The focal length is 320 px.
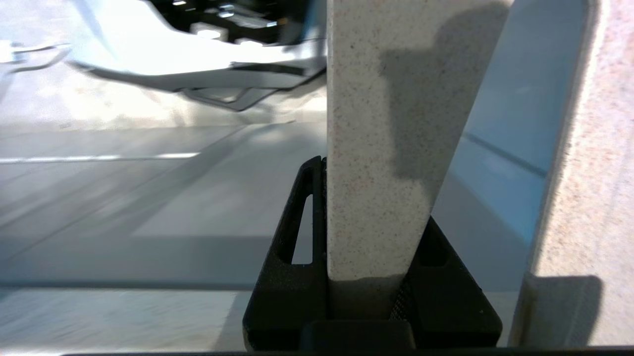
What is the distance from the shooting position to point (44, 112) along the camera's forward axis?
2.916 feet

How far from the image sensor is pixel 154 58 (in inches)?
23.55

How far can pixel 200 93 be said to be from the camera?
680mm

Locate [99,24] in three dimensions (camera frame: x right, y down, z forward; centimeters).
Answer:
(-40.0, -28.7, 58.4)

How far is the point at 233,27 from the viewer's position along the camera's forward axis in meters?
0.616

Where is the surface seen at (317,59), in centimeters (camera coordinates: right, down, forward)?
(0.2, -23.4, 61.8)

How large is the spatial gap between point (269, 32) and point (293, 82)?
102 mm

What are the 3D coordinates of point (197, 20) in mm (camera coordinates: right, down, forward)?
(-229, -308, 611)

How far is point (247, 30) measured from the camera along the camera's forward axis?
61.6cm

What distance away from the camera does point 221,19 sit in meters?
0.621

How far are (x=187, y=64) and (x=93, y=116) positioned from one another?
0.408 metres

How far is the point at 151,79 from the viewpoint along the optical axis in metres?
0.619

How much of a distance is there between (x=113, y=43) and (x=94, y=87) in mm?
261

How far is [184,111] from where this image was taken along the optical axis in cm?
80.7

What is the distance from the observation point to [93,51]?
1.961 feet
